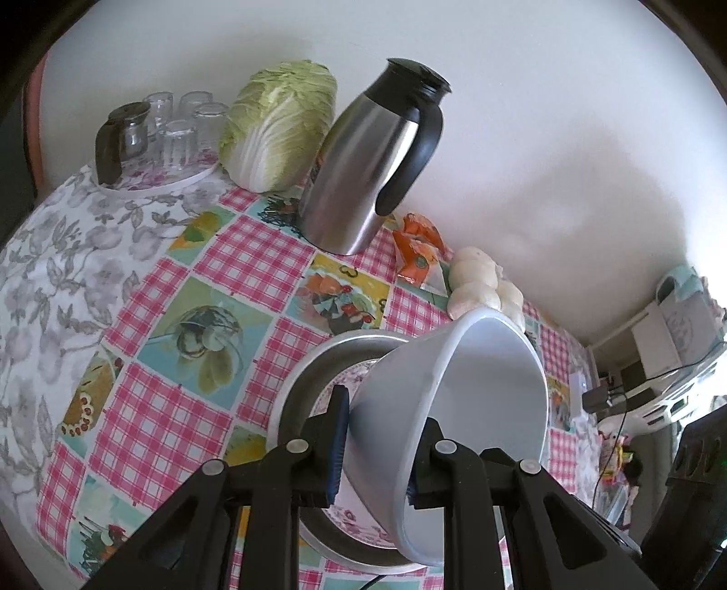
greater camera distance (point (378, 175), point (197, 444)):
Point (378, 175).
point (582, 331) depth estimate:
67 centimetres.
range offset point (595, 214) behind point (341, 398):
31 centimetres.
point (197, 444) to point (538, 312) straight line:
69 centimetres.
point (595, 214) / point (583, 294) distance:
24 centimetres.
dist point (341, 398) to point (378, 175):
27 centimetres.
